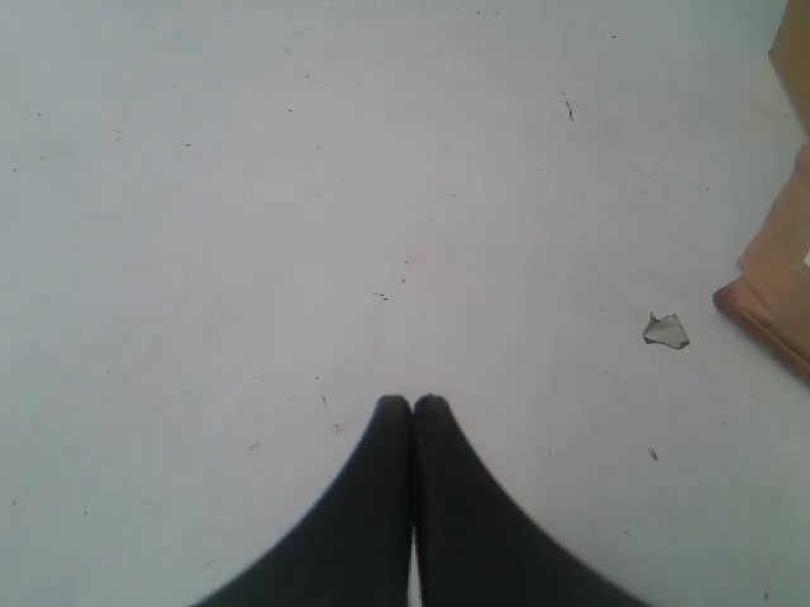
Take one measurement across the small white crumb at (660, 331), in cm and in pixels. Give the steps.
Actual size ≈ 2.0 cm
Opposite edges: (643, 331), (685, 331)
Apparent size = 685 - 643 = 42 px
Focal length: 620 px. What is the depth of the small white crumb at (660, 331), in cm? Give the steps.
Depth = focal length * actual size / apparent size = 620 * 2.0 / 42 = 29.5 cm
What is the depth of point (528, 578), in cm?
6.3
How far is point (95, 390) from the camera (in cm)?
29.6
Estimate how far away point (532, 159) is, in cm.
42.4
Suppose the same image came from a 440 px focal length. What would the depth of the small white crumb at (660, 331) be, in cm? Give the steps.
Depth = focal length * actual size / apparent size = 440 * 2.0 / 42 = 21.0 cm
